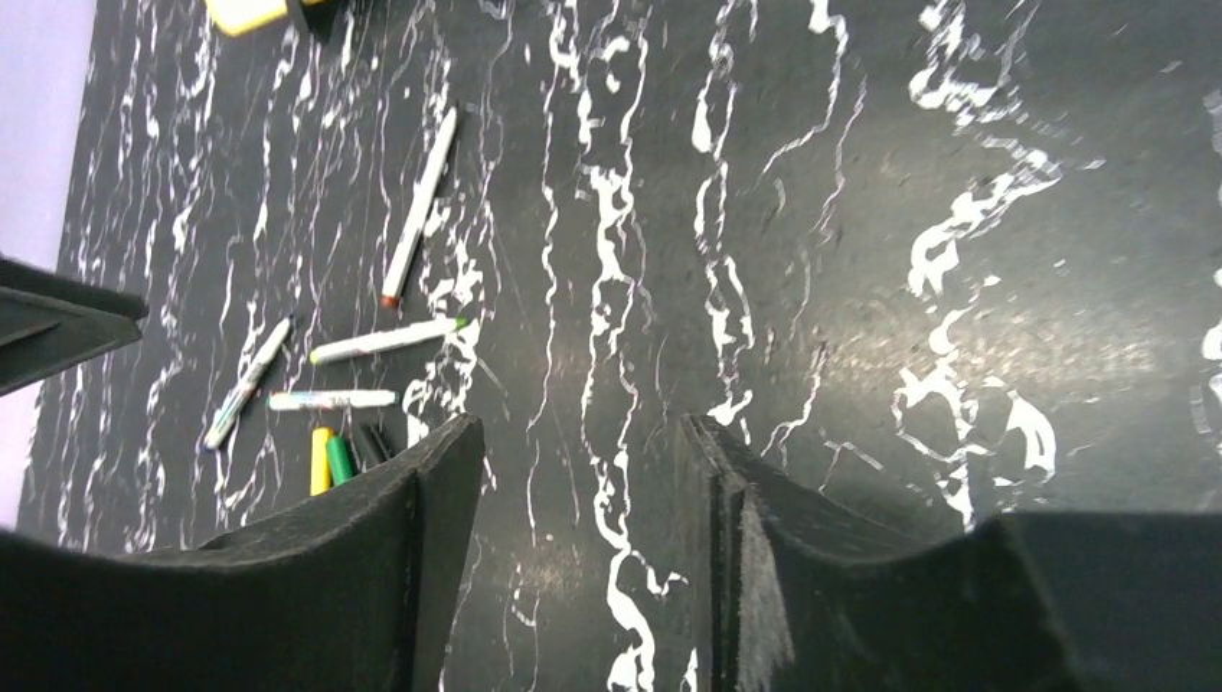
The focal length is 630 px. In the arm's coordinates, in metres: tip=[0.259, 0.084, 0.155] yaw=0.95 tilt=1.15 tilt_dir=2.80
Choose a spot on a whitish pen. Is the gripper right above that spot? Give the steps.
Whitish pen: pixel (366, 345)
Where the gripper would land: (760, 444)
Gap right in the picture ≈ -0.246 m
Gap up in the picture ≈ 0.070 m
Picture right, in the arm's axes = (cos(yaw), sin(yaw)) = (cos(0.95), sin(0.95)) = (0.582, 0.813)
Picture up, in the arm's axes = (-sin(yaw), cos(yaw)) = (-0.813, 0.582)
Move = gap right × picture right + gap up × picture up = -0.246 × (0.582, 0.813) + 0.070 × (-0.813, 0.582) = (-0.200, -0.159) m
Goal = tip + move = (0.259, 0.084) + (-0.200, -0.159) = (0.059, -0.075) m
Length of the move = √((-0.200)² + (-0.159)²) = 0.256 m
Lined up (within 0.02 m)? 0.256 ≥ 0.02, so no
